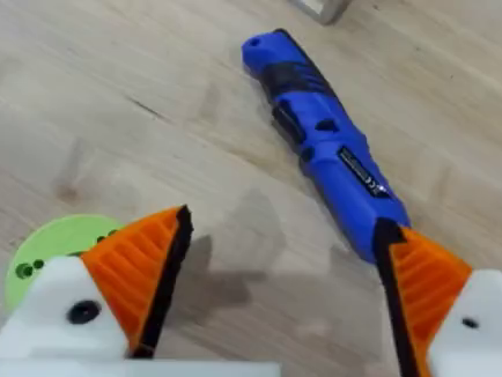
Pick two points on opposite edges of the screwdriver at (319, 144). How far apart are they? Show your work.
True span ~ 4.6 cm
Edge pixels: (299, 157), (351, 124)
Span in the image = sqrt((351 - 299)**2 + (157 - 124)**2) = 62 px
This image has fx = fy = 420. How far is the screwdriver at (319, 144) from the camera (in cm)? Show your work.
Depth = focal length * true span / span in the image = 420 * 4.6 / 62 = 31.2 cm
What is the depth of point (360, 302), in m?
0.327
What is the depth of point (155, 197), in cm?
31.1
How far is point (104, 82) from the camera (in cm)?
32.0
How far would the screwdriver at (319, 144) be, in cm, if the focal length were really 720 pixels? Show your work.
Depth = focal length * true span / span in the image = 720 * 4.6 / 62 = 53.4 cm
